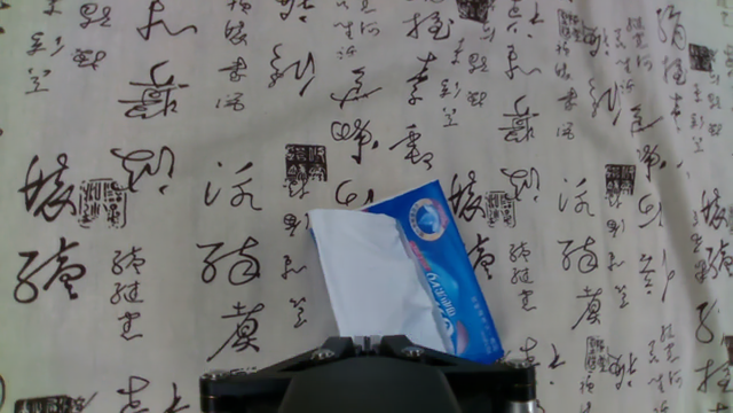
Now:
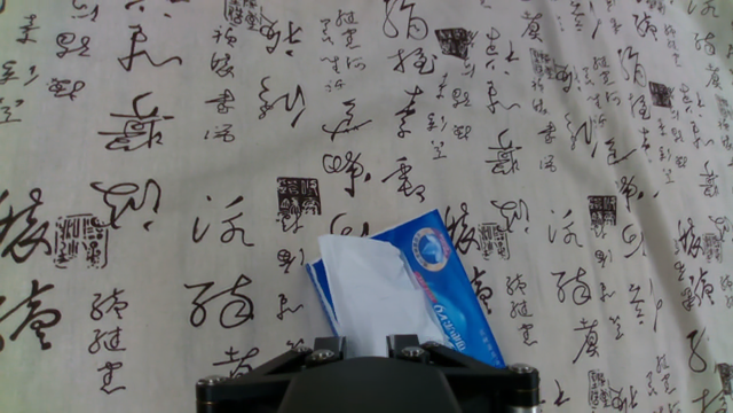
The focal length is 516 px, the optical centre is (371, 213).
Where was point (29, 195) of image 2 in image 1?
[56, 160]
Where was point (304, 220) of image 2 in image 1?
[310, 186]
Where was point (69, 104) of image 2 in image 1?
[91, 74]
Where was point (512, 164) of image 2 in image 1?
[527, 132]
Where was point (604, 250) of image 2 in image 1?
[617, 220]
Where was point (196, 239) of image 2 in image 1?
[208, 202]
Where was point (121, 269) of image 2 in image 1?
[139, 229]
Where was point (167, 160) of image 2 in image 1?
[181, 127]
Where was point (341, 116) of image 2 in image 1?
[350, 84]
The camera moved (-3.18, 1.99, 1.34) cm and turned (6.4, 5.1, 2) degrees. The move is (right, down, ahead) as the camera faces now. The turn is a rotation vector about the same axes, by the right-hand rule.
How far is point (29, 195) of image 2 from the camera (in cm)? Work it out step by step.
In image 1: (56, 160)
Lens distortion: small
Without the rotation = (56, 160) rotated by (-6.4, -5.1, -2) degrees = (-10, 229)
Parallax in x = -10 - 29 = -39 px
Pixels from centre = -10 - 371 = -381 px
Depth = (focal length * move right - pixels from centre * move ahead) / parallax = (516 * (-3.18) - (-381) * 1.34) / (-39) = (-1640.88 - (-510.54)) / (-39) = -1130.34 / (-39) = 29.0 cm
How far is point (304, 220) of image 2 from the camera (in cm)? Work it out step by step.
In image 1: (310, 186)
Lens distortion: small
Without the rotation = (310, 186) rotated by (-6.4, -5.1, -2) degrees = (263, 247)
Parallax in x = 263 - 304 = -41 px
Pixels from centre = 263 - 371 = -108 px
Depth = (focal length * move right - pixels from centre * move ahead) / parallax = (516 * (-3.18) - (-108) * 1.34) / (-41) = (-1640.88 - (-144.72)) / (-41) = -1496.16 / (-41) = 36.5 cm
